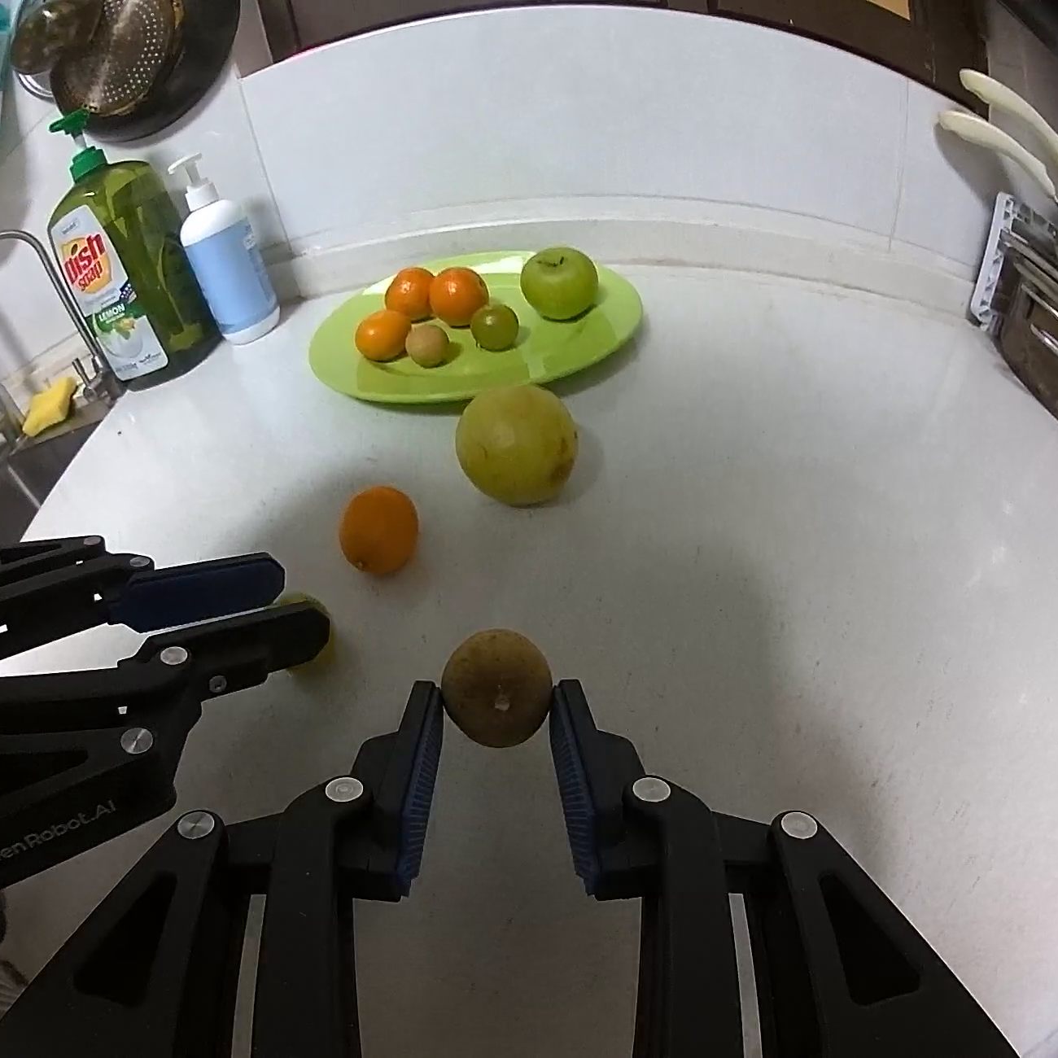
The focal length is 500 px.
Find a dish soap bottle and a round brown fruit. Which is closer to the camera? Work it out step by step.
Dish soap bottle: at (117, 269), depth ≈ 27.1 cm
Round brown fruit: at (497, 687), depth ≈ 11.0 cm
Comparison: 11.0 < 27.1
Closer to the camera: round brown fruit
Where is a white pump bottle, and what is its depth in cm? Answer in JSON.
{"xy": [225, 260], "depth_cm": 31.3}
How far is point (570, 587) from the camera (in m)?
0.188
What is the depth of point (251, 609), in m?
0.153
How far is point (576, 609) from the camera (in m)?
0.181
